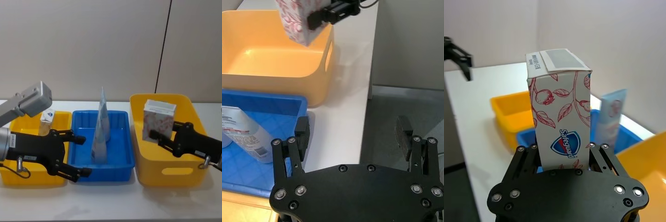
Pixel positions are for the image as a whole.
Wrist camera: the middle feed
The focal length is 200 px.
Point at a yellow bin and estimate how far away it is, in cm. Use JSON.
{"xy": [260, 64], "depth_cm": 49.7}
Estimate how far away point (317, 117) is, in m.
0.449
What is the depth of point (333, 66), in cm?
52.7
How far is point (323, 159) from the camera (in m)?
0.391
